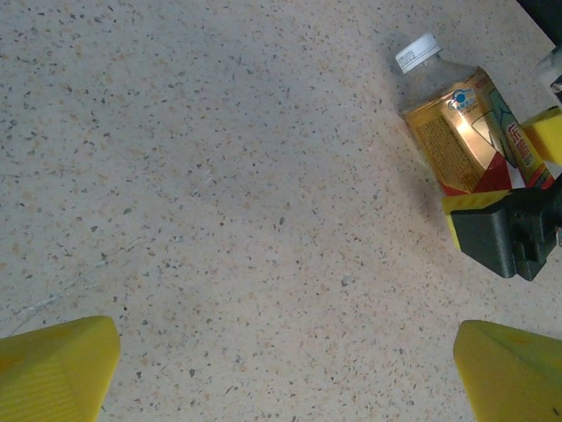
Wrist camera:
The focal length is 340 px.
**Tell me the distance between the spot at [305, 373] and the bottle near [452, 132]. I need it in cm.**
19.8

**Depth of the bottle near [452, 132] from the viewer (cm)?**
24.9

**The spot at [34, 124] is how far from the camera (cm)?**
17.4

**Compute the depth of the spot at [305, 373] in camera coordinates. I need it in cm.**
21.8

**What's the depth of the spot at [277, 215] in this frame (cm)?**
22.7

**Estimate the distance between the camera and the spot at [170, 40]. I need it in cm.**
21.4

